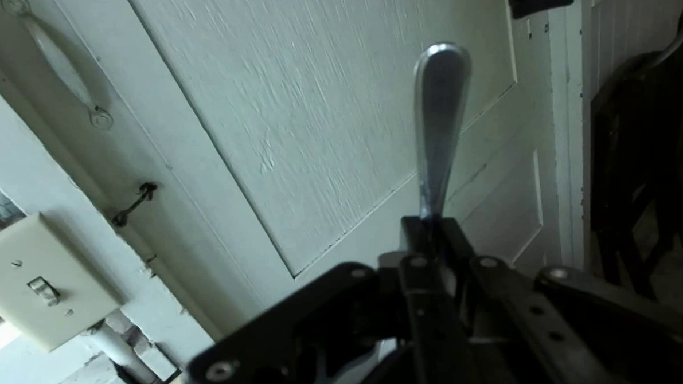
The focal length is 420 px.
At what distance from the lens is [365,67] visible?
0.581 metres

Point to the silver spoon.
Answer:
[441, 100]

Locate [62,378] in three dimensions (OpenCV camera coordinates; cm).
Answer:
(-27.4, 18.4, 41.8)

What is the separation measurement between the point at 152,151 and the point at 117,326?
177 mm

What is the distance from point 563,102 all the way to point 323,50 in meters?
0.657

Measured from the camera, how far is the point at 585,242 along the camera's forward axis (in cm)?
113.7

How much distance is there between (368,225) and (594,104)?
713 mm

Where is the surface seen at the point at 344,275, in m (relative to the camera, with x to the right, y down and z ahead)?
(0.001, 0.024, 0.118)

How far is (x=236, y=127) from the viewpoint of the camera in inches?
19.07

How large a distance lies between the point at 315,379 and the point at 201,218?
0.412 metres

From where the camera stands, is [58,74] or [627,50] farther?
[627,50]

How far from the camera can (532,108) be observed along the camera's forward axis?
35.15 inches

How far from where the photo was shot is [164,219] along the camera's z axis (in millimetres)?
459

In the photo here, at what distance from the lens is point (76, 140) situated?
39.3 centimetres

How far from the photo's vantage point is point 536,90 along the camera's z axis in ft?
2.904

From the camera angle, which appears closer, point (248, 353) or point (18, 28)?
point (248, 353)

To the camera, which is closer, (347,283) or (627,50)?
(347,283)

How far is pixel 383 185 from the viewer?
0.662m
